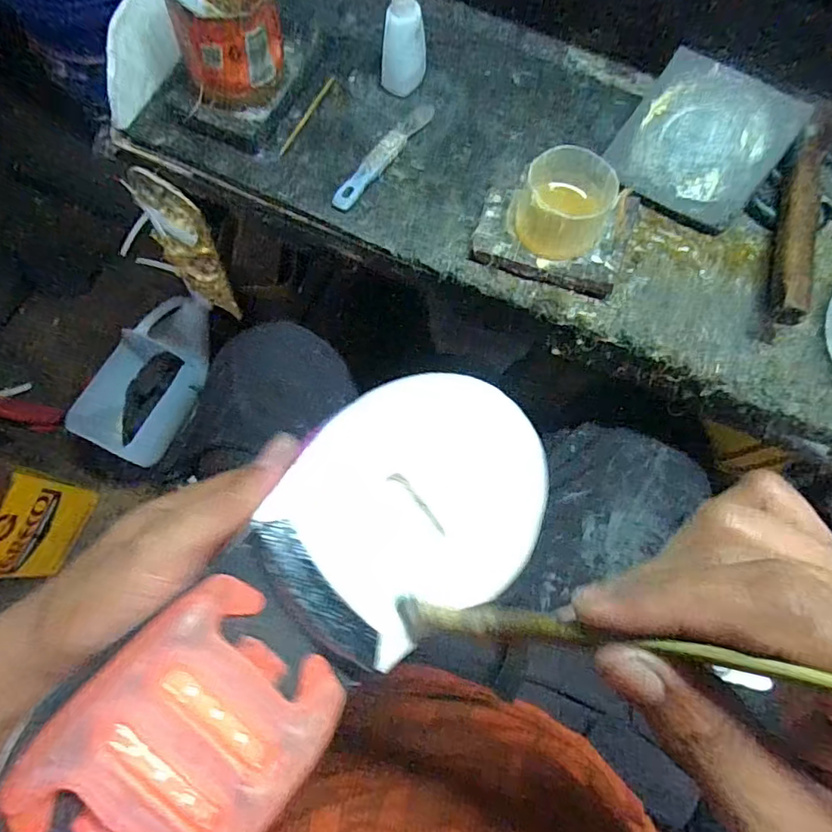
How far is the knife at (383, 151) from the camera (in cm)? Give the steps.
Edge pixels: (429, 104), (333, 208)
Physical span across the line of sight ≈ 12.2 cm
Apparent span = √((429 − 333)² + (208 − 104)²) = 142 px
Focal length ≈ 530 px
Depth = focal length × physical span ÷ apparent span = 530 × 12.2 ÷ 142 = 45.5 cm
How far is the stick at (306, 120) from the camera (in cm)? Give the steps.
Edge pixels: (334, 77), (279, 155)
Physical span across the line of sight ≈ 8.5 cm
Apparent span = √((334 − 279)² + (155 − 77)²) = 95 px
Depth = focal length × physical span ÷ apparent span = 530 × 8.5 ÷ 95 = 47.4 cm
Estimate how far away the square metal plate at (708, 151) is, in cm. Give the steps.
Edge pixels: (758, 79), (664, 212)
Physical span across the line of sight ≈ 13.3 cm
Apparent span = √((758 − 664)² + (212 − 79)²) = 163 px
Depth = focal length × physical span ÷ apparent span = 530 × 13.3 ÷ 163 = 43.2 cm
